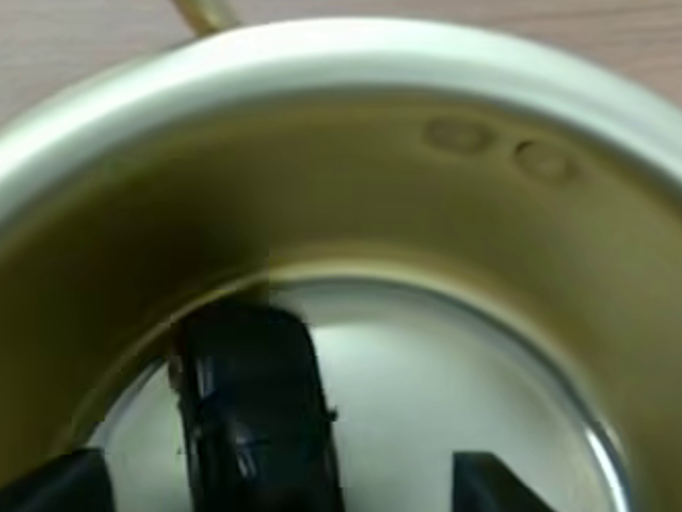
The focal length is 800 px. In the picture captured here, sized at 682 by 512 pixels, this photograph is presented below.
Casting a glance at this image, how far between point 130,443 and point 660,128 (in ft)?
0.381

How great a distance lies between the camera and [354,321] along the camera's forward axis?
0.564 feet

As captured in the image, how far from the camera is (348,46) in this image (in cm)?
11.6

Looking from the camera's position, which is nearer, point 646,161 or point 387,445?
point 646,161

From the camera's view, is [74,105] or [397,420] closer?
[74,105]

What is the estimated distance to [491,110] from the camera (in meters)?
0.117

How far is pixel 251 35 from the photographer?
4.63 inches

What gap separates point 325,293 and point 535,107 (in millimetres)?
71

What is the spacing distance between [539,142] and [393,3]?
9.4 cm

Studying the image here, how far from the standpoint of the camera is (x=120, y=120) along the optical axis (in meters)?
0.114

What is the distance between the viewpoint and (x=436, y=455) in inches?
6.55

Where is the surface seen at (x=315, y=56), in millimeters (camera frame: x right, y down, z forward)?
(-4, -29, 116)

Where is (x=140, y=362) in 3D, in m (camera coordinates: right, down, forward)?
(-0.041, 0.022, 0.165)

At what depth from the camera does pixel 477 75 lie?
0.377 feet

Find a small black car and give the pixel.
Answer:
[261, 484]

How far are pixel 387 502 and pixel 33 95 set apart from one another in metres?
0.121

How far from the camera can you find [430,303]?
173mm
